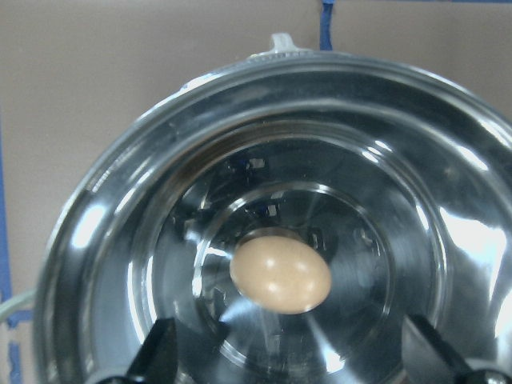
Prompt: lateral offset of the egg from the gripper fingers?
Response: Left 0.001 metres

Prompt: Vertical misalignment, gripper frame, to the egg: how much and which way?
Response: Up 0.007 metres

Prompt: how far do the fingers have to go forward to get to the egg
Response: 0.053 metres

